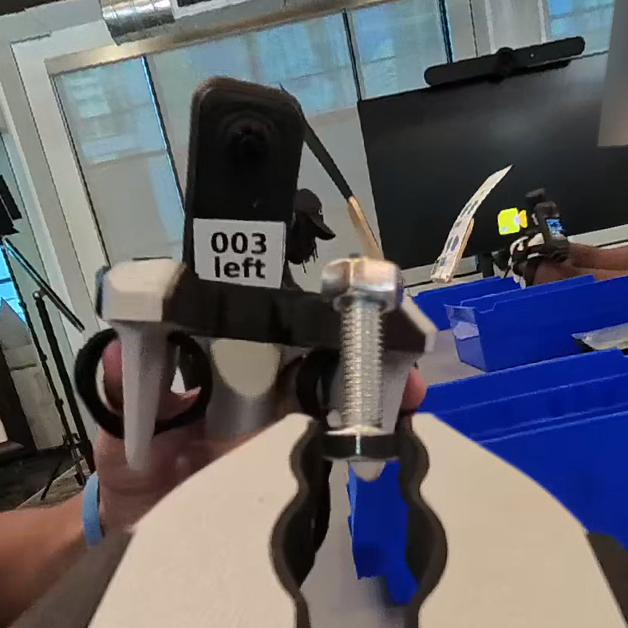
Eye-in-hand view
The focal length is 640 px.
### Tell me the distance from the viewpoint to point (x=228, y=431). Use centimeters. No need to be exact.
Looks like 24 centimeters.

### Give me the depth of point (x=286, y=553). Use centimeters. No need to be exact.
The camera is 9 centimeters from point (x=286, y=553).

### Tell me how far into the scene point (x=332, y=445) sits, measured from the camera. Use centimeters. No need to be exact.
13 centimeters, roughly.

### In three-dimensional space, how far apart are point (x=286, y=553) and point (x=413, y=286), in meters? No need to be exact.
Straight line: 4.25 meters.

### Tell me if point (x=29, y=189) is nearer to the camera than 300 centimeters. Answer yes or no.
No.

